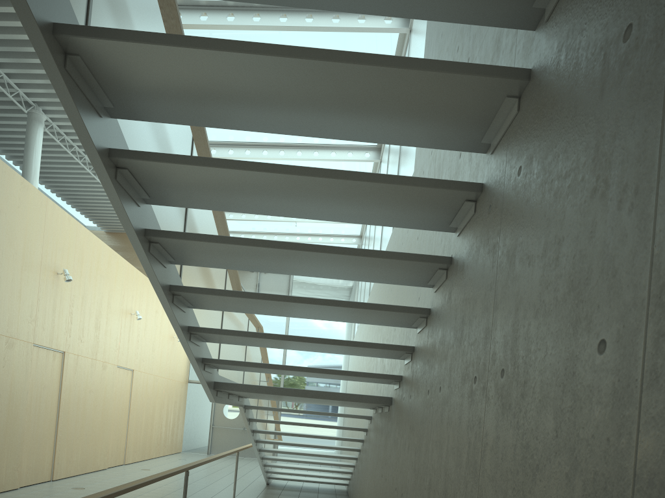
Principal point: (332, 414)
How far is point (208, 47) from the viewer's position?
174 centimetres

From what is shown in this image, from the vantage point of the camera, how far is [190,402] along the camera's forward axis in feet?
54.0

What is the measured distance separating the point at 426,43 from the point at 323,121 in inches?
123

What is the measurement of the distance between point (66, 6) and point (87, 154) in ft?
1.55

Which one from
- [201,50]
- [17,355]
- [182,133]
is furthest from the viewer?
[17,355]

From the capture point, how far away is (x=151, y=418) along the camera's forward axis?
13.2 metres

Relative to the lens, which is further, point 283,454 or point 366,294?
point 283,454

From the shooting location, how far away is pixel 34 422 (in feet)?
26.1

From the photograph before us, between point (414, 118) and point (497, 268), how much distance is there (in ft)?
2.11

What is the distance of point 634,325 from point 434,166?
2.89 meters

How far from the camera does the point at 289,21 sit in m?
6.30

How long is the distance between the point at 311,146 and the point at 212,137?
1697 millimetres

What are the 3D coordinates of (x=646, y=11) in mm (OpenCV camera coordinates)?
(612, -784, 1075)

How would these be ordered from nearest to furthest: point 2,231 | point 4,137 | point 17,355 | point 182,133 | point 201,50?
point 201,50, point 182,133, point 2,231, point 17,355, point 4,137

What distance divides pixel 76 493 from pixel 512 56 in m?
7.56

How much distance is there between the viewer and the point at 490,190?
6.92 feet

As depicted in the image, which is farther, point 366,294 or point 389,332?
point 366,294

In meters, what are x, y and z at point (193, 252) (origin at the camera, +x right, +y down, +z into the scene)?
(-0.73, -0.85, 2.90)

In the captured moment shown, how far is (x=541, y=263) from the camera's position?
59.4 inches

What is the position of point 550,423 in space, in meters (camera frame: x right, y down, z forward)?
(0.54, 0.02, 1.36)

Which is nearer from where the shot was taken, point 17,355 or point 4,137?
point 17,355

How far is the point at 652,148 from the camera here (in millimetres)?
1012

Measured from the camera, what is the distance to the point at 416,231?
4.09 meters
